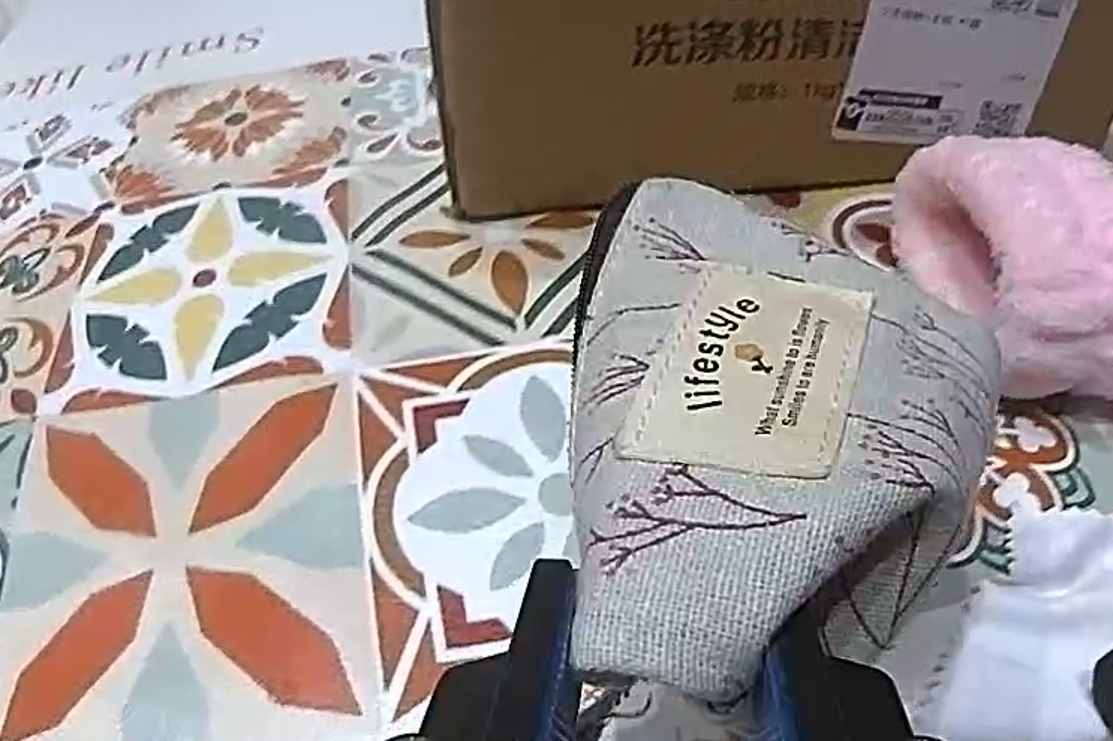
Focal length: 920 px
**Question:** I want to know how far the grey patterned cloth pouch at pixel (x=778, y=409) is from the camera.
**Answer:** 122 millimetres

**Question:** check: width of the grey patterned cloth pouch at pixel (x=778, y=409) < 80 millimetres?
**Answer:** Yes

